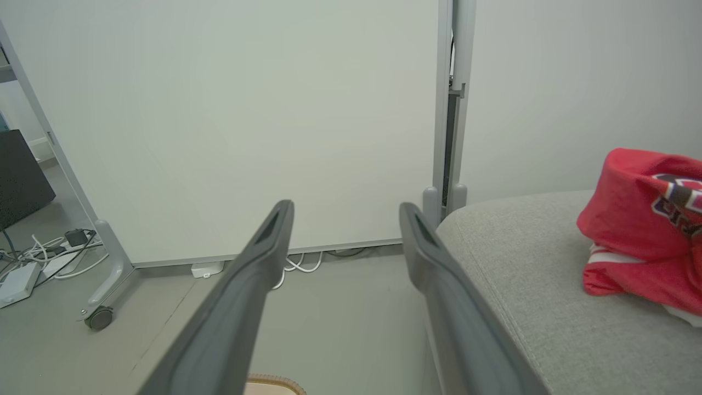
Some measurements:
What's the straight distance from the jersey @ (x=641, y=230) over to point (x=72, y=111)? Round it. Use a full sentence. The distance of the jersey @ (x=641, y=230) from point (x=72, y=111) is about 103 cm.
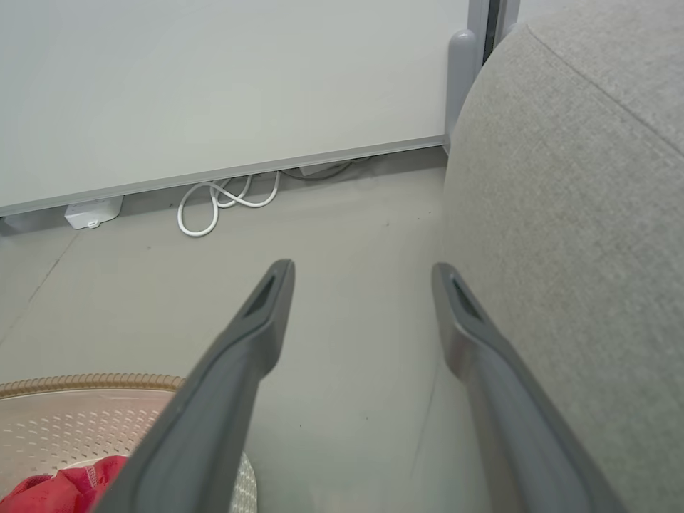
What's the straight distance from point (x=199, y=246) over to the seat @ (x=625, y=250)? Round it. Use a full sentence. The distance of point (x=199, y=246) from the seat @ (x=625, y=250) is about 61 cm.
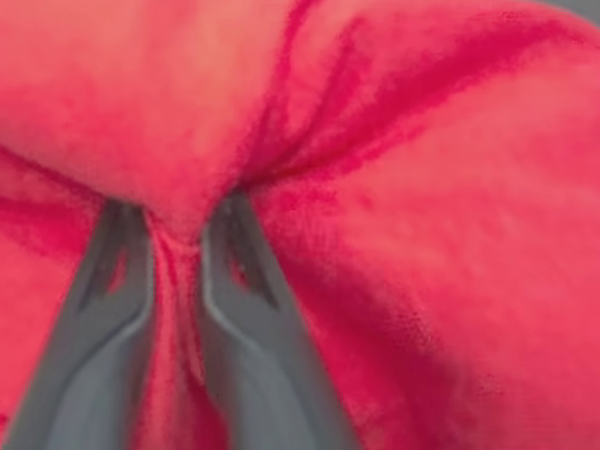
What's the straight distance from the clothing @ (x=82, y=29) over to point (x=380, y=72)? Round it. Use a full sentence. The distance of the clothing @ (x=82, y=29) from point (x=380, y=72) is about 4 cm.
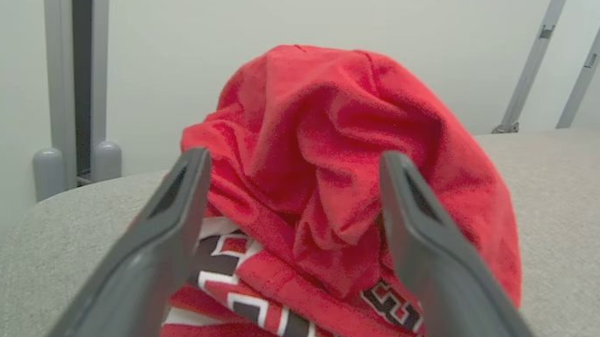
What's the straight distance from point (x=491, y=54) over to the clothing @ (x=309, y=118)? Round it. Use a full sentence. The distance of point (x=491, y=54) from the clothing @ (x=309, y=118) is about 106 cm.
